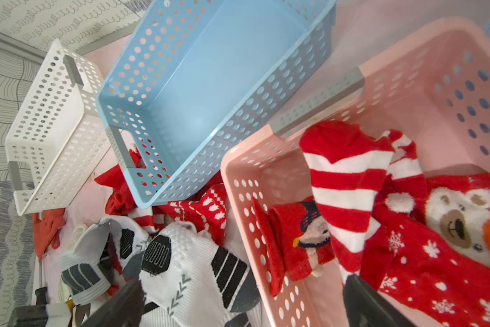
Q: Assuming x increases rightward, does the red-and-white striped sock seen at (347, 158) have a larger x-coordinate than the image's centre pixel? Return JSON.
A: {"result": "yes"}
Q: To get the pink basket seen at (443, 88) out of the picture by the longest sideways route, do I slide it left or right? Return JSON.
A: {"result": "left"}
